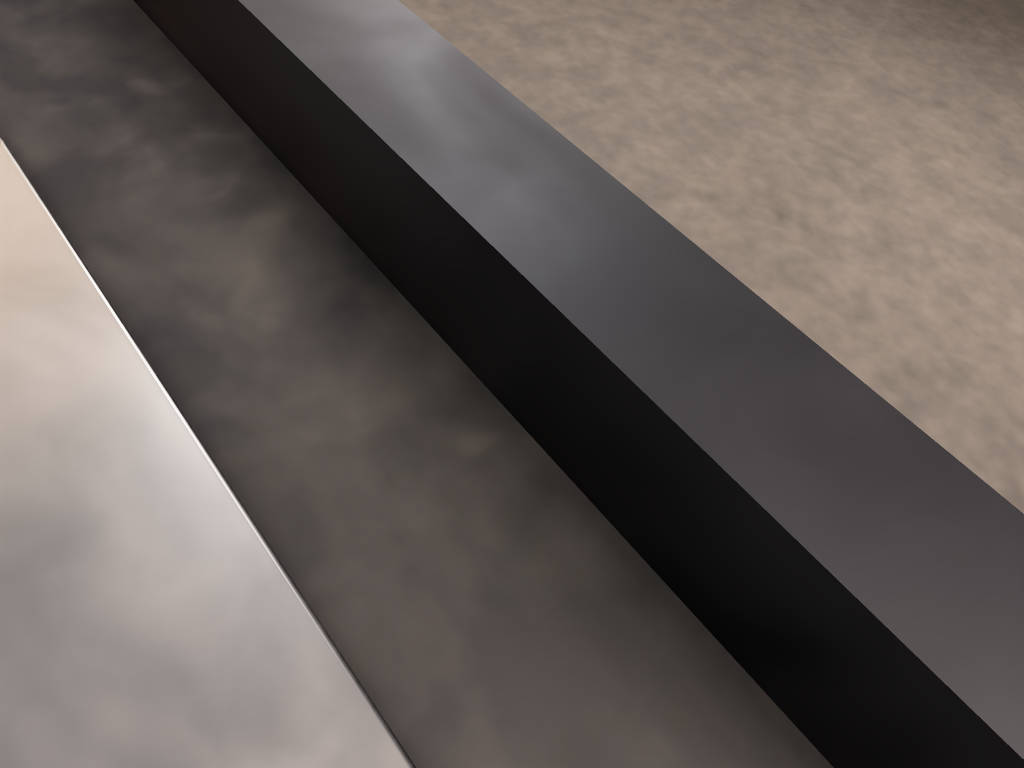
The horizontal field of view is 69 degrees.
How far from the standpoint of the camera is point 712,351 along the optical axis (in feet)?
0.627

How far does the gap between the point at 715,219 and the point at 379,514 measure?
62.22 inches

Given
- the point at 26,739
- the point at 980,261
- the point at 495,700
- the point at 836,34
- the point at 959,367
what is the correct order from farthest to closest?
the point at 836,34
the point at 980,261
the point at 959,367
the point at 495,700
the point at 26,739

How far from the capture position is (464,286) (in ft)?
0.751

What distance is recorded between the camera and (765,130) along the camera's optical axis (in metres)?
1.892

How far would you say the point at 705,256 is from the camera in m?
0.212

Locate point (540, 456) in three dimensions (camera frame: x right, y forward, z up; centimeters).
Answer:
(0.9, 23.7, -2.3)

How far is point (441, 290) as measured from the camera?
243mm

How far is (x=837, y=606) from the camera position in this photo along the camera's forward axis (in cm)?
16.2

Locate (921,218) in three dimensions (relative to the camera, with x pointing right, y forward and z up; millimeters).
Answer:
(959, 1752, 387)

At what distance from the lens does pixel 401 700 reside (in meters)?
0.190

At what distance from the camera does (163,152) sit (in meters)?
0.301

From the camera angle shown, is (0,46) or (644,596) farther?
(0,46)

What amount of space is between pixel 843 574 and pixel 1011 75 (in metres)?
2.653

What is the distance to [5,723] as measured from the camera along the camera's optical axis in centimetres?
16.3

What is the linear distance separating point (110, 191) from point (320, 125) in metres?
0.092

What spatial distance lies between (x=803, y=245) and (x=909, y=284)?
235 millimetres

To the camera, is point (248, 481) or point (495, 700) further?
point (248, 481)

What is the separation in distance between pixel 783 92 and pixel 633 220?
2054mm

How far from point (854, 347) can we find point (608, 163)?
0.683 m

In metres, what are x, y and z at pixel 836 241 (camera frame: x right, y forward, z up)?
(0.723, 1.668, 0.318)

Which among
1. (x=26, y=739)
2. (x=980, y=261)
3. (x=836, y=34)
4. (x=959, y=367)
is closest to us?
(x=26, y=739)
